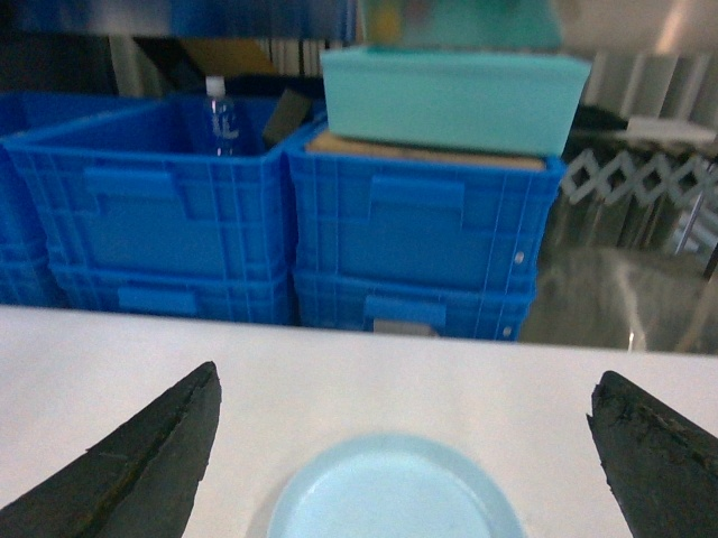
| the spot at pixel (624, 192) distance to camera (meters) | 1.380 |
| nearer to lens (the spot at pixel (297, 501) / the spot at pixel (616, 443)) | spot at pixel (616, 443) |
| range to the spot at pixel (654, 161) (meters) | 1.367 |
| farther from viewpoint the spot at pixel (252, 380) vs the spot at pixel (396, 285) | spot at pixel (396, 285) |
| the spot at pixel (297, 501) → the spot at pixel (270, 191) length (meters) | 0.326 |
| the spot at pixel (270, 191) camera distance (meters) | 0.518 |
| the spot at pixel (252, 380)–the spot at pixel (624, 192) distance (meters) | 1.339 |
